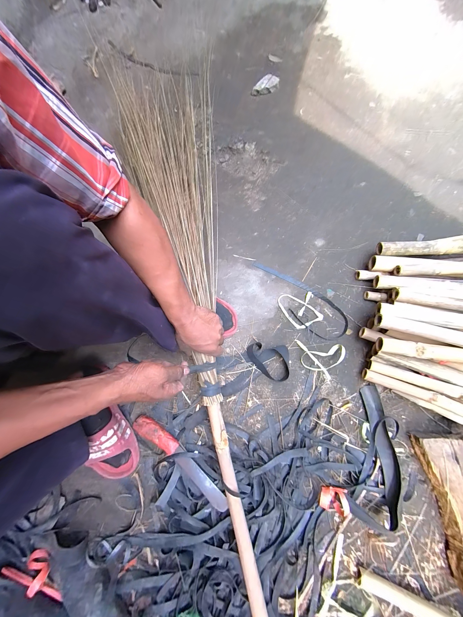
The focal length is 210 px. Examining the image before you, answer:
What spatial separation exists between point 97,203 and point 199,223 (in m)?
0.272

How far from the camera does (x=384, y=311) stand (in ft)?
1.627

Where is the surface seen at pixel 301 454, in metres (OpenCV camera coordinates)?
(0.165, 0.343, 0.492)

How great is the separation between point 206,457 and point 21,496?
12.99 inches

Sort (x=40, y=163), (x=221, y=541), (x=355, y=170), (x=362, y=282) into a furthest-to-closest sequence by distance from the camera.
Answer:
(x=355, y=170) > (x=362, y=282) > (x=221, y=541) > (x=40, y=163)

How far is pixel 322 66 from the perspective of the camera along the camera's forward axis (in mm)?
757

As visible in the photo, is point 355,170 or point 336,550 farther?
point 355,170

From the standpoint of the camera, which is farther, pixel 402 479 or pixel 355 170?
pixel 355 170

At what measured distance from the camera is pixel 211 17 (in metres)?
0.737

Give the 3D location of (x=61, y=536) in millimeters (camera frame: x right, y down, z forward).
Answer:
(-401, 538, 496)

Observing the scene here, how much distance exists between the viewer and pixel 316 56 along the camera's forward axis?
0.763m

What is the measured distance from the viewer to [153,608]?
17.28 inches

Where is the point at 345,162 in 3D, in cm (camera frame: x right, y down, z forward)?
(37.4, -48.1, 69.2)

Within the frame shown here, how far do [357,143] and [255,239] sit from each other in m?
0.510

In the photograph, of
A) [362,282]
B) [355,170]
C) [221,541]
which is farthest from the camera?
[355,170]

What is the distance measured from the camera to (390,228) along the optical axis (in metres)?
0.630

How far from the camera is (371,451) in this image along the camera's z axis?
52.4cm

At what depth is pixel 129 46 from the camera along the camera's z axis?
0.729 meters

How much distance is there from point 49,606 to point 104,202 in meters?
0.825

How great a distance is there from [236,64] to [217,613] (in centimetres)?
156.0

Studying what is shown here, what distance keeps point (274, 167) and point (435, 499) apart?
0.992 meters

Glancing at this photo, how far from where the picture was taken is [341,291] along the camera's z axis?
0.596 meters

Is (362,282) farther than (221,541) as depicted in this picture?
Yes
